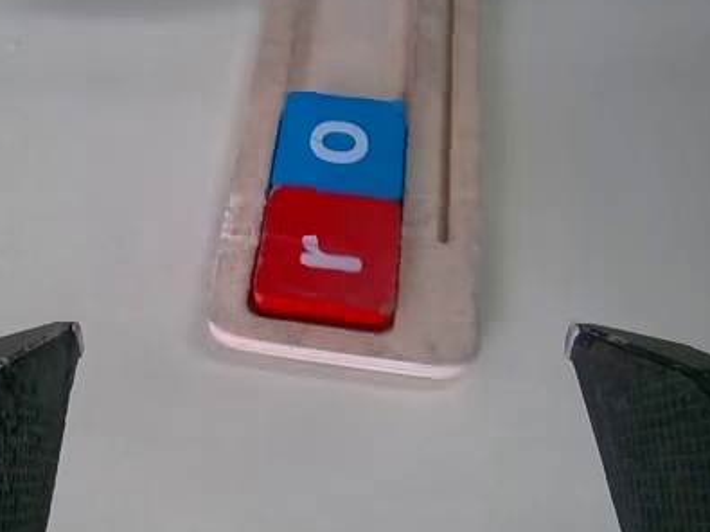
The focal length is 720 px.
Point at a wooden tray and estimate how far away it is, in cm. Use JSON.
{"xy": [372, 9], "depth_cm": 20.2}
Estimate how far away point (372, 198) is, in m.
0.162
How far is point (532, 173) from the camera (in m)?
0.181
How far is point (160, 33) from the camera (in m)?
0.196
